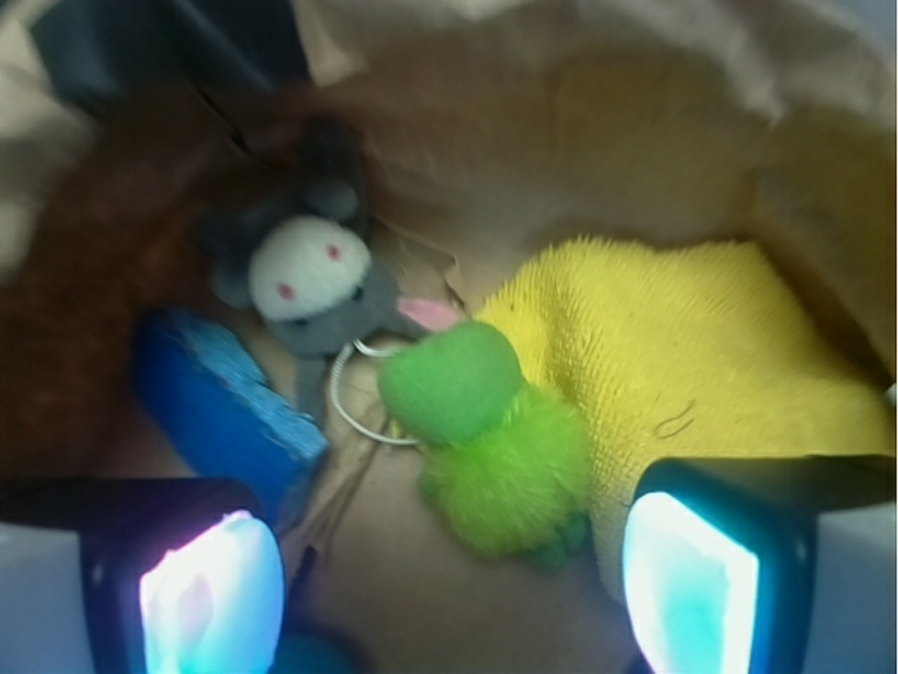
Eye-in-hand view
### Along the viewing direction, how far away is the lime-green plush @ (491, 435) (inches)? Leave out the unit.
4

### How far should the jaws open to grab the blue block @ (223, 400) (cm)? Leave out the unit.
3

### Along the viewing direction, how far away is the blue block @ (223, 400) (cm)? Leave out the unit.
13

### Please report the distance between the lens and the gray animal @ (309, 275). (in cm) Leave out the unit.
12

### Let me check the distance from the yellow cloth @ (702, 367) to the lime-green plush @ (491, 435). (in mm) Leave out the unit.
60

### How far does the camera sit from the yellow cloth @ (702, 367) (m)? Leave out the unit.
0.12

